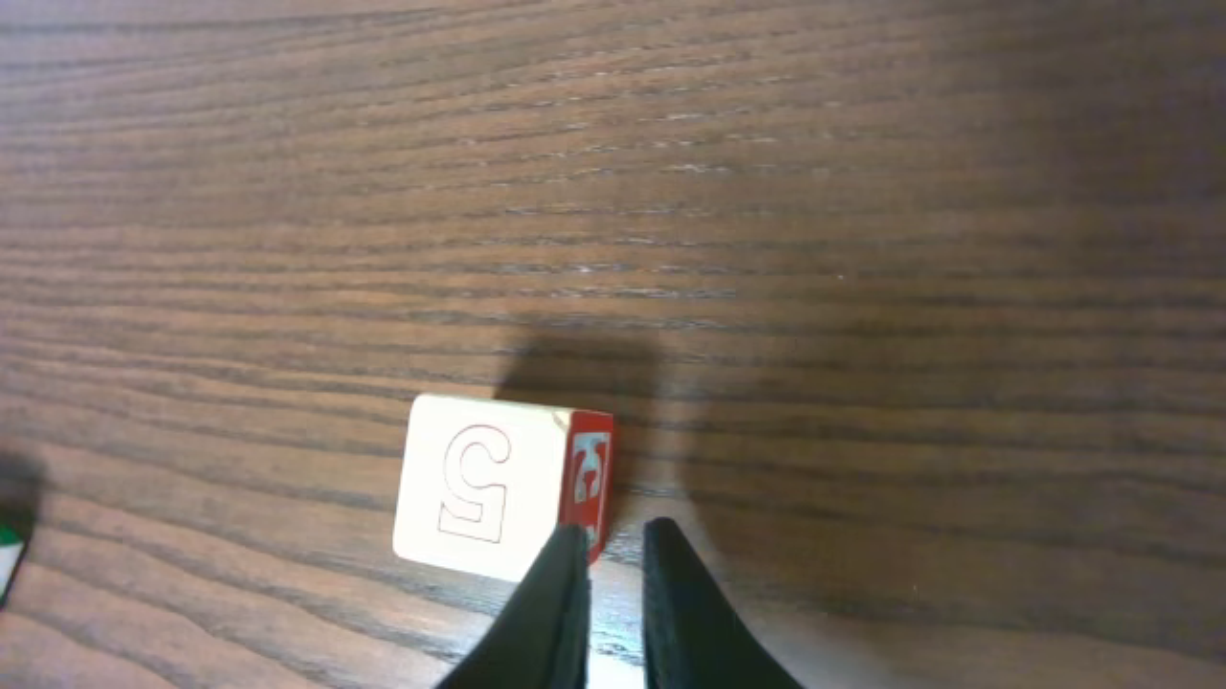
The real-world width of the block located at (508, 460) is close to 3.8 centimeters.
